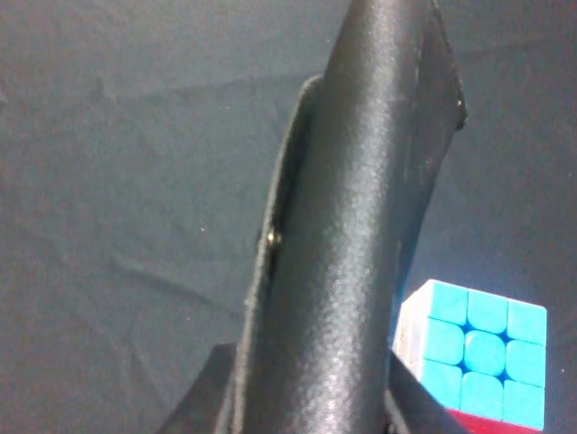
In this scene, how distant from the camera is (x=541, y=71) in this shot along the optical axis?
386mm

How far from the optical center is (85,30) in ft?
1.16

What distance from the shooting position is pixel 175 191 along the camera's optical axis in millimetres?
323

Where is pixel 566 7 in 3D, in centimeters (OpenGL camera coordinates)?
(18.2, 13.7, -40.7)

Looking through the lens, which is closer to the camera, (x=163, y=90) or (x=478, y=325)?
(x=478, y=325)

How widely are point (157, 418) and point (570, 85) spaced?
1.015ft

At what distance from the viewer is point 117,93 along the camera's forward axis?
13.37 inches

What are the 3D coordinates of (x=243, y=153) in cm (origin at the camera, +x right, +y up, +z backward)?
(-2.5, 3.5, -33.6)

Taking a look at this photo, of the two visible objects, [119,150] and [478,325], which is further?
[119,150]

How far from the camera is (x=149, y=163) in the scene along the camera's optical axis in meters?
0.33

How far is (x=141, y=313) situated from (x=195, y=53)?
15.3 centimetres

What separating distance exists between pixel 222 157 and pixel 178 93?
0.05m

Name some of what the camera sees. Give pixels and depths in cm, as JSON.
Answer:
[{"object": "pouch", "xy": [348, 225], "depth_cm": 9.3}]

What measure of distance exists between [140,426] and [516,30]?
32.2 centimetres

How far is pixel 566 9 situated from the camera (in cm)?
40.7

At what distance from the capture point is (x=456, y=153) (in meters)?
0.36

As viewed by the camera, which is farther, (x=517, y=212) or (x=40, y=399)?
(x=517, y=212)

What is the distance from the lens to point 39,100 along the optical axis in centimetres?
33.4
